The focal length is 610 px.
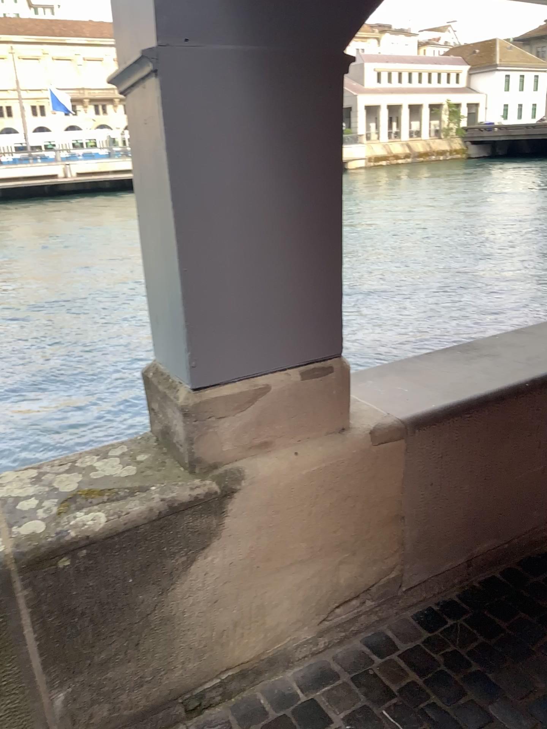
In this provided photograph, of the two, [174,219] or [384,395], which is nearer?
[174,219]

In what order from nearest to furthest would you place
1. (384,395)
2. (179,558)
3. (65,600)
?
(65,600)
(179,558)
(384,395)

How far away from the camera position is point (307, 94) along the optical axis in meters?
1.44

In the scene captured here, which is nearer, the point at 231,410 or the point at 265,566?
the point at 231,410

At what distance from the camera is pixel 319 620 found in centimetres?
184

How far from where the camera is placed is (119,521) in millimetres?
1428

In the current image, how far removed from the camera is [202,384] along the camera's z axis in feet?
5.04

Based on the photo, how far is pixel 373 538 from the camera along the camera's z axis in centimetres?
185

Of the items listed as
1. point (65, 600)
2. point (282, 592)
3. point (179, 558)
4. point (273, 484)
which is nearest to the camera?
point (65, 600)

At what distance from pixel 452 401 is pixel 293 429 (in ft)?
1.83

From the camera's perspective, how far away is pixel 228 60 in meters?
1.33

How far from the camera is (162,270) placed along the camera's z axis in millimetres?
1507

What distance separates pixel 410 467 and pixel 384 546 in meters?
0.27

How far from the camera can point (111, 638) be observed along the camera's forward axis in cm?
148

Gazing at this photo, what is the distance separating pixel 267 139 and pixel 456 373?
110cm

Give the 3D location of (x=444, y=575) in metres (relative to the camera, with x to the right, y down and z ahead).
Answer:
(0.59, 0.75, 2.07)

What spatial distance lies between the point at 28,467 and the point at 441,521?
4.20 feet

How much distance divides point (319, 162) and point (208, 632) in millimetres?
1269

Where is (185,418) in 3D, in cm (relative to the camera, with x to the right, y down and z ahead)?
(-22, 16, 155)

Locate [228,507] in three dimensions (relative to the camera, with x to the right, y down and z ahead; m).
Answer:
(-0.11, 0.39, 1.57)

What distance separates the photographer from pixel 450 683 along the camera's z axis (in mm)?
1719

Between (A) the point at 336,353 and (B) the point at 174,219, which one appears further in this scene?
(A) the point at 336,353

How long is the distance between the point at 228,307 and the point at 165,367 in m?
0.24
